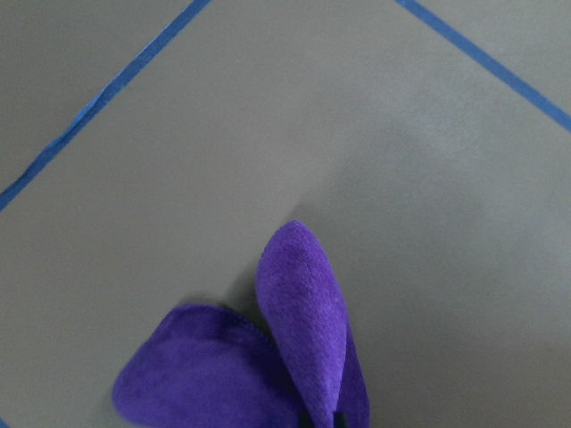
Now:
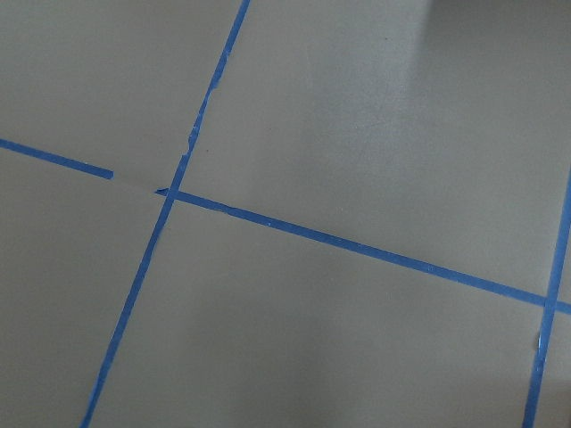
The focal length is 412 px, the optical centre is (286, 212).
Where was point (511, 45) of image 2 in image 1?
out of view
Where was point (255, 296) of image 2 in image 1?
[348, 84]
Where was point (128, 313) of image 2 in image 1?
[173, 37]
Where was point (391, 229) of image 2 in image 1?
[556, 76]
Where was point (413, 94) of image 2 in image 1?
out of view
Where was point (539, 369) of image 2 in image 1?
out of view
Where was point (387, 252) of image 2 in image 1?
[541, 102]
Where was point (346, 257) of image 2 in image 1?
[485, 85]
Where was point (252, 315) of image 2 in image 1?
[334, 105]
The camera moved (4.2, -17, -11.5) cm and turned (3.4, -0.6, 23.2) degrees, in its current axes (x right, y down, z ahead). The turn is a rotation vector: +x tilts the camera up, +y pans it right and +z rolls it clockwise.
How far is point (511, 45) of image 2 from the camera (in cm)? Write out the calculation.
Same point in image 1: out of view, so can't triangulate
Estimated depth ≈ 45.5 cm
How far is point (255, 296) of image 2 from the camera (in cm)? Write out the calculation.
Same point in image 1: (348, 84)
Lens distortion: small
Without the rotation = (348, 84) rotated by (-3.4, 0.6, -23.2) degrees = (301, 95)
Disparity in y = 95 − 296 = -201 px
Pixels from centre = 95 − 212 = -117 px
Depth = (focal length × move down − pixels from centre × move ahead) / disparity = (412 × (-17) − (-117) × (-11.5)) / (-201) = (-7004 − 1345.5) / (-201) = -8349.5 / (-201) = 41.5 cm
